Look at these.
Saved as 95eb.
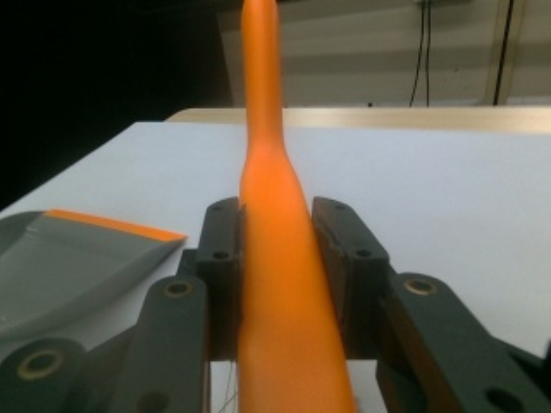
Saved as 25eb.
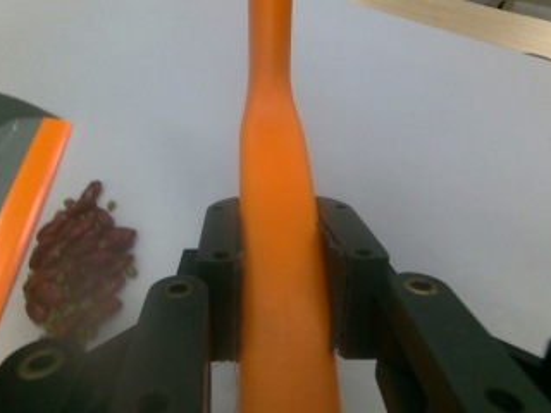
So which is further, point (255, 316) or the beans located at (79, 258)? the beans located at (79, 258)
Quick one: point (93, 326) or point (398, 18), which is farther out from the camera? point (398, 18)
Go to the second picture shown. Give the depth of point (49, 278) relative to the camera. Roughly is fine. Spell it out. sixteen centimetres
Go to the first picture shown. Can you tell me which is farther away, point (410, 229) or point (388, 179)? point (388, 179)
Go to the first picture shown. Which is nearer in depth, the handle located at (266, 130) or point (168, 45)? the handle located at (266, 130)
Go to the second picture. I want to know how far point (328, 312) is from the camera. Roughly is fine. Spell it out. nine centimetres
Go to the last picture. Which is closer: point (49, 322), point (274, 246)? point (274, 246)
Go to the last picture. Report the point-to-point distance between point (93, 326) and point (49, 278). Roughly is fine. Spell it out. three centimetres
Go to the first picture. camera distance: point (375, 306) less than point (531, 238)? yes
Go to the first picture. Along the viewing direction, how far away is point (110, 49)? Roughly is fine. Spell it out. one hundred fourteen centimetres
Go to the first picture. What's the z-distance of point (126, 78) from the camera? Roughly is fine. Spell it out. one hundred seventeen centimetres
